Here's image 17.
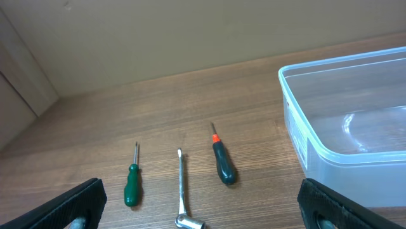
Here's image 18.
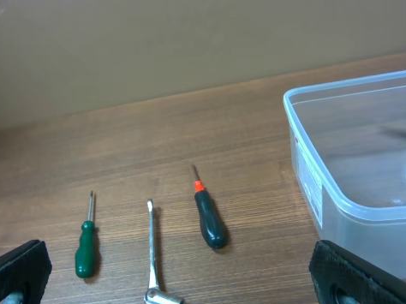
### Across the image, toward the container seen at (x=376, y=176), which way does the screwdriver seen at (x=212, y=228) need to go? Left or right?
right

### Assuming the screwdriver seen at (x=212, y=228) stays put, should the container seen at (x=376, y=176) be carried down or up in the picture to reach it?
down

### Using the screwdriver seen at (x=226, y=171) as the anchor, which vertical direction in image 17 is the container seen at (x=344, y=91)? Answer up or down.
up

